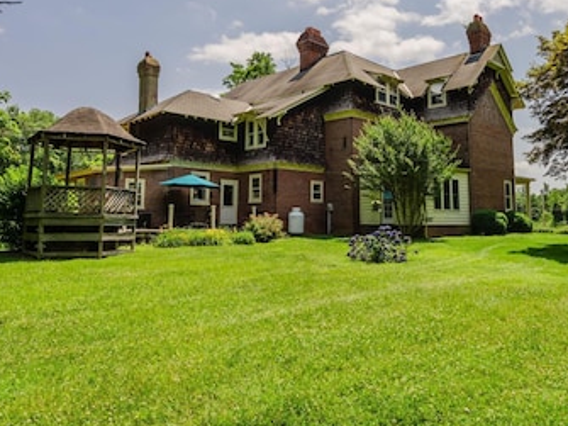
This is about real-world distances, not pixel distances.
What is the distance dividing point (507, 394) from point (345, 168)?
1987 cm

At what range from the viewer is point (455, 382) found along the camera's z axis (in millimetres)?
4482

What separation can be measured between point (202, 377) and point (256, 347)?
1.00m

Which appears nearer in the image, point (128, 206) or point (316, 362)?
point (316, 362)

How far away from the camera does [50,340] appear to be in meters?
5.97

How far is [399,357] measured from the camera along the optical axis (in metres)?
5.17

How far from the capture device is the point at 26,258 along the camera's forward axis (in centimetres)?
1393

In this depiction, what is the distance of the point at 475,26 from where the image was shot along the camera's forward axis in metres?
25.3

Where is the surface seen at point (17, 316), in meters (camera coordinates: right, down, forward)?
(-3.80, 1.43, 7.11)

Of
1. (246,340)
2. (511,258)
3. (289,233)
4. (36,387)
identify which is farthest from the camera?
(289,233)

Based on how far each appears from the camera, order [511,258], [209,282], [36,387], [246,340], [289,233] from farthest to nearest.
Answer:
[289,233] > [511,258] > [209,282] > [246,340] > [36,387]

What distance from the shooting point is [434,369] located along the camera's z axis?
4.83 metres

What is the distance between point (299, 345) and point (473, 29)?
83.2ft

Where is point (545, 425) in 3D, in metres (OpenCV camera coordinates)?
(1.98, 1.58, 3.72)

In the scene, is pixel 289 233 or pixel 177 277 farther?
pixel 289 233

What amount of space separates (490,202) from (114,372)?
23.6 meters

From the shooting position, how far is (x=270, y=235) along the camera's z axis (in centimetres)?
1940

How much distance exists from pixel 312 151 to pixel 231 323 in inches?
708

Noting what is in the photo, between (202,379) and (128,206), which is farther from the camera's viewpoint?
(128,206)

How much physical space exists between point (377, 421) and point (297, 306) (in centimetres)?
381

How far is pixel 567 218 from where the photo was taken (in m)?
48.9

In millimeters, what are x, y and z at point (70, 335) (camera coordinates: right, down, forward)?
(-2645, 1473, 6177)

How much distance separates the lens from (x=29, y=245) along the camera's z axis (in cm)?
1571
